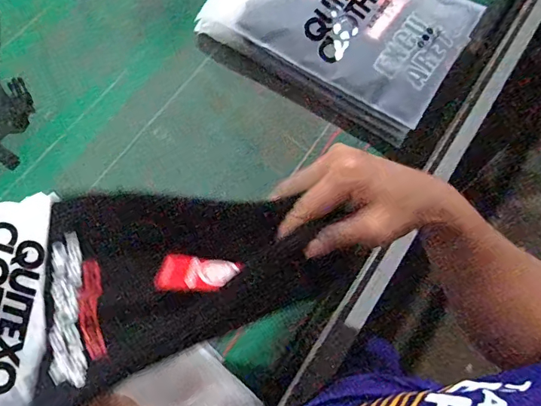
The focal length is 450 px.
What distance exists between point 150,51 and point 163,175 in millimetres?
201

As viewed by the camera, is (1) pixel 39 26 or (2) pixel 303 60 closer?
(2) pixel 303 60

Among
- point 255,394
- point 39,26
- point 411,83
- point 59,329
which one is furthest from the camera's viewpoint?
point 39,26

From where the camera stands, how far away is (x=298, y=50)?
24.77 inches

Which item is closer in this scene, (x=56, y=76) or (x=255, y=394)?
(x=255, y=394)

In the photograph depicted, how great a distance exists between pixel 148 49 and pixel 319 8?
0.27 metres

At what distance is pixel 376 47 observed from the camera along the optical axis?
622 mm

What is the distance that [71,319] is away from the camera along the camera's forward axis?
1.157ft

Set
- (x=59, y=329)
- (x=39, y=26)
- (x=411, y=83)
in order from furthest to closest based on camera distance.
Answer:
(x=39, y=26)
(x=411, y=83)
(x=59, y=329)

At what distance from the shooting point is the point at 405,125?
604 mm

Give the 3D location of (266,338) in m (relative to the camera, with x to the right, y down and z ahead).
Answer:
(-0.007, 0.165, 0.552)

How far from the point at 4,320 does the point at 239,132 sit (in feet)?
1.32

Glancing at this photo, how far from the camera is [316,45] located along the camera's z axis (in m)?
0.62

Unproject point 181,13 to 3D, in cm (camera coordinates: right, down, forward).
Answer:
(-14.3, -30.0, 70.4)

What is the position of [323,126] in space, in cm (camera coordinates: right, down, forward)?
(7.5, -11.3, 67.0)

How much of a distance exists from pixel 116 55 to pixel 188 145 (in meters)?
0.18

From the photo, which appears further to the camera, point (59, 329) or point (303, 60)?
point (303, 60)

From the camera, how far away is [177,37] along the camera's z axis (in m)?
0.70

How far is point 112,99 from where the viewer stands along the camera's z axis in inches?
26.21

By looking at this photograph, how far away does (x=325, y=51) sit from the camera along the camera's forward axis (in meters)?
0.62

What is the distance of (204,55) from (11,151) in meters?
0.32

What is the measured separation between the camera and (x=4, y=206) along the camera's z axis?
52.4 cm

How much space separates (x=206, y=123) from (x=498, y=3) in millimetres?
605
